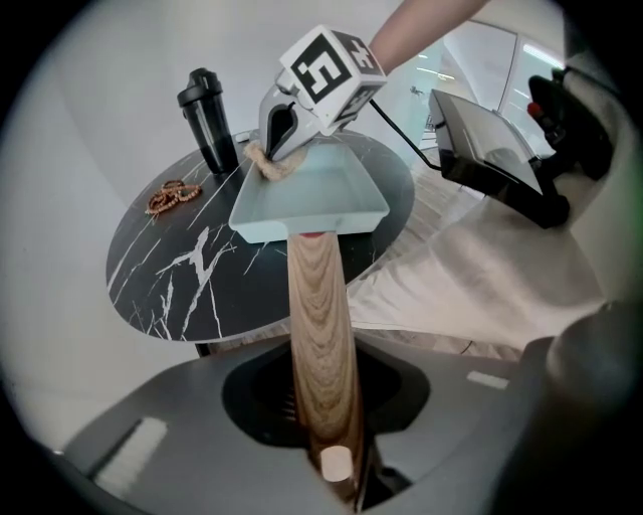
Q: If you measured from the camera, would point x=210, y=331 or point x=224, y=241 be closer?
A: point x=210, y=331
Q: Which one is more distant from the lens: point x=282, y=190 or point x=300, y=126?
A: point x=282, y=190
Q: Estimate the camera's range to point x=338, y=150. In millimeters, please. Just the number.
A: 233
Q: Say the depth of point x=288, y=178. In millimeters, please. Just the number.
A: 236
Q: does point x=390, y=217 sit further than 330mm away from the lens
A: No
